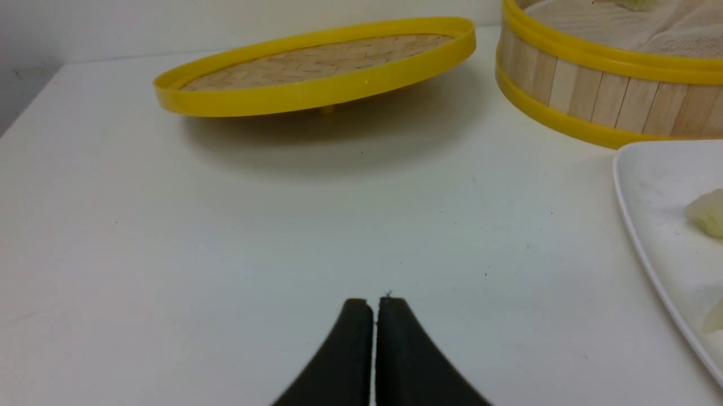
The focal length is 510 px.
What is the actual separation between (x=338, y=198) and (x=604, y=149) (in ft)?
0.640

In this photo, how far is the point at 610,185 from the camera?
0.339 meters

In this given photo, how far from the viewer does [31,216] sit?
346mm

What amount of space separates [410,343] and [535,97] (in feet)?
1.124

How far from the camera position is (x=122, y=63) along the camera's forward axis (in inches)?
20.64

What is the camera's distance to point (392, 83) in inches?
12.10

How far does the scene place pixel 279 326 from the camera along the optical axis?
0.267 m

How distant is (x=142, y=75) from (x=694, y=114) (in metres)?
0.468

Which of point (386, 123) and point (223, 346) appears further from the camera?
point (386, 123)

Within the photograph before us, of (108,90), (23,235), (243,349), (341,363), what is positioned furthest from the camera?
(108,90)

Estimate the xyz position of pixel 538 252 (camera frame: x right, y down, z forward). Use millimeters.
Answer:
(101, 25, 295)

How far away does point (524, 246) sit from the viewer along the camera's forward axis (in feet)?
0.984

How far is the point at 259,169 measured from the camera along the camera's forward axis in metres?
0.373

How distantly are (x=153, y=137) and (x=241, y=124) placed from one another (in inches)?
2.77

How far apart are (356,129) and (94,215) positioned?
197 mm

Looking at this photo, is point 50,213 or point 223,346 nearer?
point 223,346

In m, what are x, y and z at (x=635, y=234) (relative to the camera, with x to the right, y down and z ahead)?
(0.147, 0.014, 0.278)

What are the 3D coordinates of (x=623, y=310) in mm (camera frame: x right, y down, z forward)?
(132, 52, 261)

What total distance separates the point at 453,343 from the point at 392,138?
0.620 feet

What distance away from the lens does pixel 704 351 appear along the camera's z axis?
0.215m

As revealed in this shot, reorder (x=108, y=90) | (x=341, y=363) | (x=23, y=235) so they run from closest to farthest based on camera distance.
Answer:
(x=341, y=363) < (x=23, y=235) < (x=108, y=90)

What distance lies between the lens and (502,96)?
43.5 cm

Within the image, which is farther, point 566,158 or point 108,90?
point 108,90
